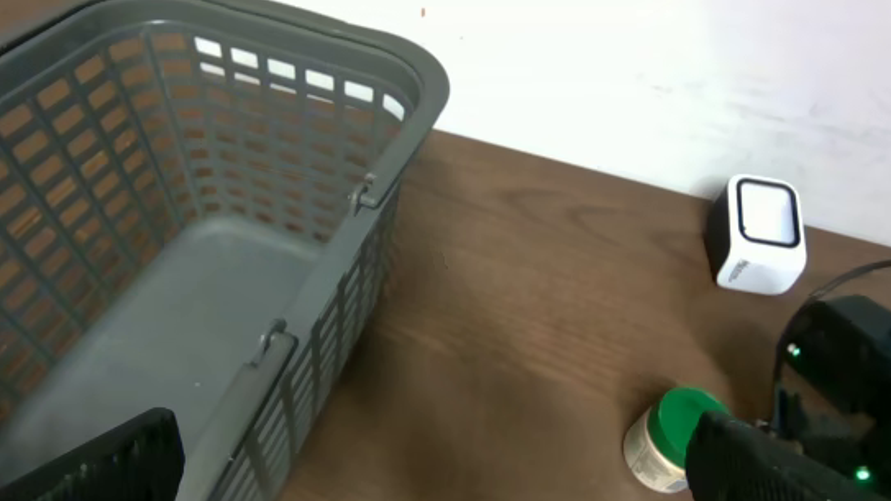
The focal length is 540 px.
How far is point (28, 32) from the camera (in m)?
0.370
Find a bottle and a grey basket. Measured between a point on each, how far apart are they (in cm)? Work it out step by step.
Bottle: at (658, 437), depth: about 44.1 cm
Grey basket: at (184, 128), depth: about 51.9 cm
Difference across the image: about 51.1 cm
Depth difference = 51.9 - 44.1 = 7.8 cm
Straight-line distance = sqrt(difference across the image^2 + depth difference^2) = sqrt(51.1^2 + 7.8^2) = 51.7 cm
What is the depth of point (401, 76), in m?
0.395
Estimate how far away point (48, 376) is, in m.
0.471
